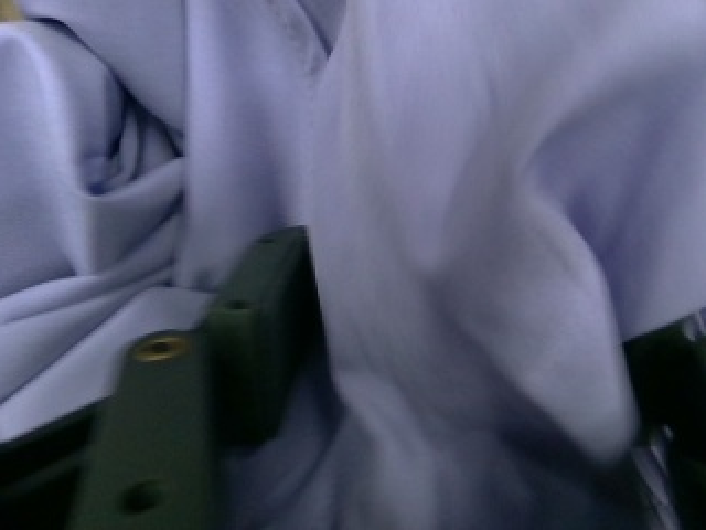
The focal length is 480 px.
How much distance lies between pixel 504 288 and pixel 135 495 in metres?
0.052

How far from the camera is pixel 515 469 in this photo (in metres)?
0.072

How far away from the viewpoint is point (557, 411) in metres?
0.067

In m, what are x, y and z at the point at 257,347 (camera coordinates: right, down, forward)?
(-0.014, 0.012, 0.071)

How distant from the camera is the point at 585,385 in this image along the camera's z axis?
0.066 metres

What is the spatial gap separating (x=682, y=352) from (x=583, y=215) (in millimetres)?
25

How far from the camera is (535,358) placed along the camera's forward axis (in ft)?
0.221

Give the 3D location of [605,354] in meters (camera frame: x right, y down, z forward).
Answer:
(0.036, 0.013, 0.066)

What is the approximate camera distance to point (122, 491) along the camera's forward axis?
48 mm

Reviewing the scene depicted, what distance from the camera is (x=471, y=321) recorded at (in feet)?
0.235

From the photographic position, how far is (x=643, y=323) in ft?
0.237

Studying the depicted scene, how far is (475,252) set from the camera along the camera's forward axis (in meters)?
0.072

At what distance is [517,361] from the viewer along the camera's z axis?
0.068 metres

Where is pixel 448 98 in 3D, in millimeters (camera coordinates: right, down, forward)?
(15, -26, 73)
